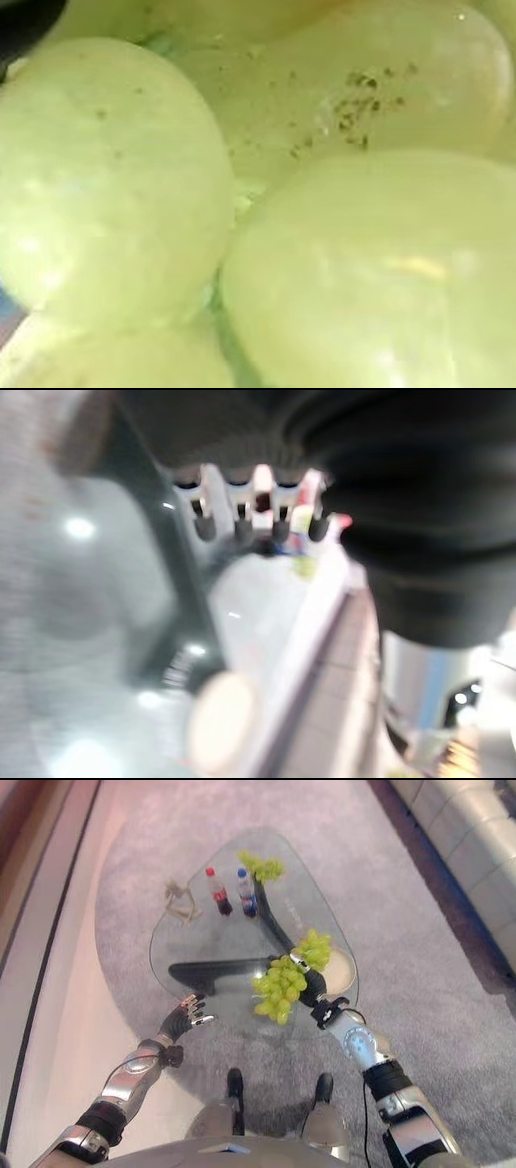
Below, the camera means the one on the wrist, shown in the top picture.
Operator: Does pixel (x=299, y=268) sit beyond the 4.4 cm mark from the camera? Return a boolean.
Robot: true
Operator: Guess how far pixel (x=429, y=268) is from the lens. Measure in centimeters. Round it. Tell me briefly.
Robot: Estimated at 6 cm.
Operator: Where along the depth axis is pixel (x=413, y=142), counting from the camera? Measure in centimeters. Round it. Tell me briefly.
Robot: Roughly 7 cm from the viewpoint.
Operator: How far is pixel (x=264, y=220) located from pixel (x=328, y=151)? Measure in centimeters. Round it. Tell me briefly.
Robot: approx 1 cm
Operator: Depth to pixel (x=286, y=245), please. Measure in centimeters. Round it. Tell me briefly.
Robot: Approximately 7 cm.
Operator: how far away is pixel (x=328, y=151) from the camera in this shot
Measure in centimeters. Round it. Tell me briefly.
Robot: It's about 7 cm away.
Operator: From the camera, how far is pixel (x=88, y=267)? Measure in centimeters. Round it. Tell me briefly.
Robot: Depth: 6 cm.
